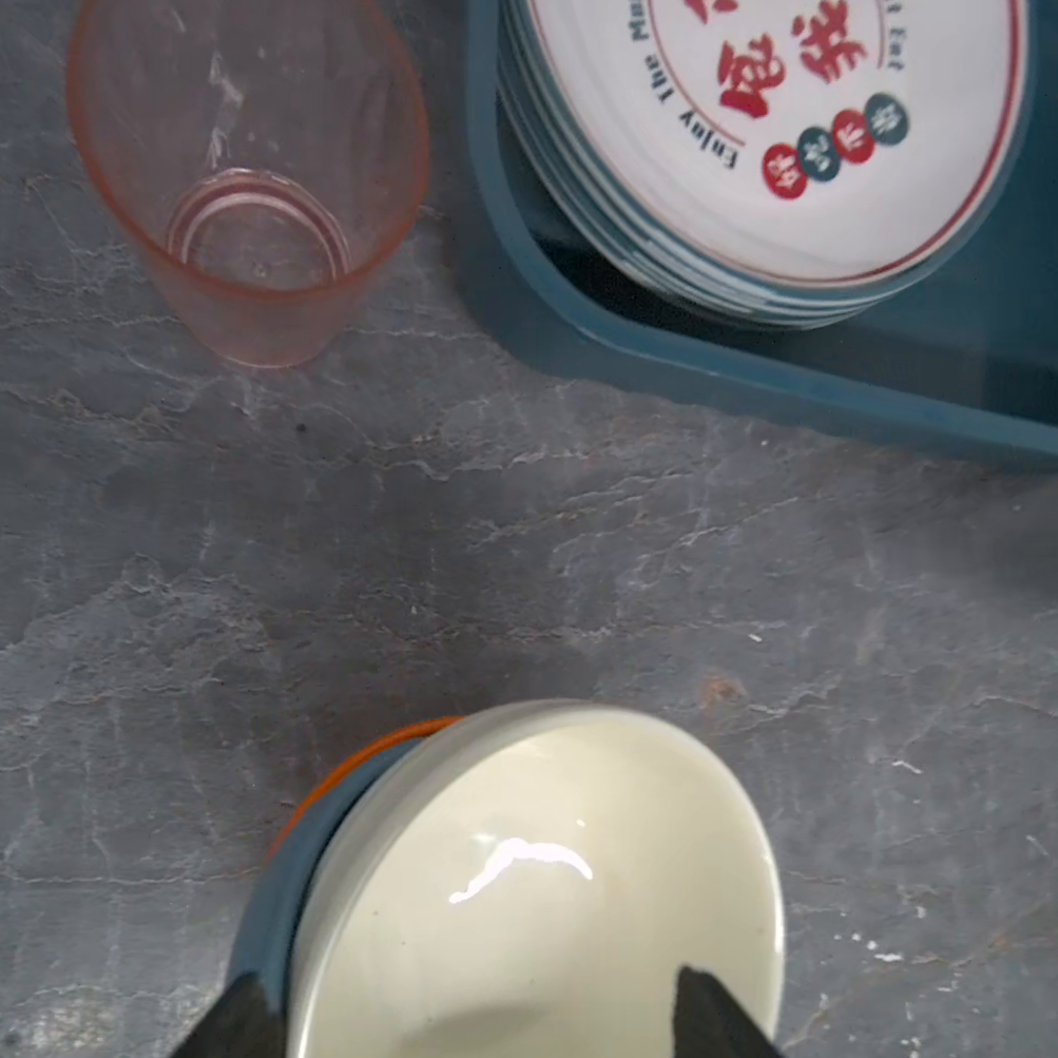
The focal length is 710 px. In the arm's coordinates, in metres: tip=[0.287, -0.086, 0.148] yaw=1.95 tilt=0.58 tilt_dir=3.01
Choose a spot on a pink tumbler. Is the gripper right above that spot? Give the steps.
Pink tumbler: pixel (251, 175)
Spot straight below the gripper: (334, 781)
Error right in the picture ≈ -0.028 m
Error up in the picture ≈ 0.179 m
Picture right, in the arm's axes = (cos(yaw), sin(yaw)) = (cos(1.95), sin(1.95)) = (-0.370, 0.929)
Picture up, in the arm's axes = (-sin(yaw), cos(yaw)) = (-0.929, -0.370)
Move = error right × picture right + error up × picture up = -0.028 × (-0.370, 0.929) + 0.179 × (-0.929, -0.370) = (-0.156, -0.092) m
New position = tip + move = (0.287, -0.086) + (-0.156, -0.092) = (0.131, -0.178) m
Distance to move = √((-0.156)² + (-0.092)²) = 0.181 m
Lined up (within 0.02 m)? 0.181 ≥ 0.02, so no
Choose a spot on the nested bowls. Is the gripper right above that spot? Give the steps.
Nested bowls: pixel (546, 832)
Spot straight below the gripper: (334, 781)
Error right in the picture ≈ 0.045 m
Error up in the picture ≈ -0.002 m
Picture right, in the arm's axes = (cos(yaw), sin(yaw)) = (cos(1.95), sin(1.95)) = (-0.370, 0.929)
Picture up, in the arm's axes = (-sin(yaw), cos(yaw)) = (-0.929, -0.370)
Move = error right × picture right + error up × picture up = 0.045 × (-0.370, 0.929) + (-0.002) × (-0.929, -0.370) = (-0.015, 0.043) m
New position = tip + move = (0.287, -0.086) + (-0.015, 0.043) = (0.272, -0.043) m
Distance to move = √((-0.015)² + 0.043²) = 0.046 m
Lined up (within 0.02 m)? 0.046 ≥ 0.02, so no
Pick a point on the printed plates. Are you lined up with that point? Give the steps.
Printed plates: pixel (766, 89)
Spot straight below the gripper: (334, 781)
Error right in the picture ≈ 0.142 m
Error up in the picture ≈ 0.222 m
Picture right, in the arm's axes = (cos(yaw), sin(yaw)) = (cos(1.95), sin(1.95)) = (-0.370, 0.929)
Picture up, in the arm's axes = (-sin(yaw), cos(yaw)) = (-0.929, -0.370)
Move = error right × picture right + error up × picture up = 0.142 × (-0.370, 0.929) + 0.222 × (-0.929, -0.370) = (-0.259, 0.050) m
New position = tip + move = (0.287, -0.086) + (-0.259, 0.050) = (0.028, -0.036) m
Distance to move = √((-0.259)² + 0.050²) = 0.264 m
Lined up (within 0.02 m)? 0.264 ≥ 0.02, so no
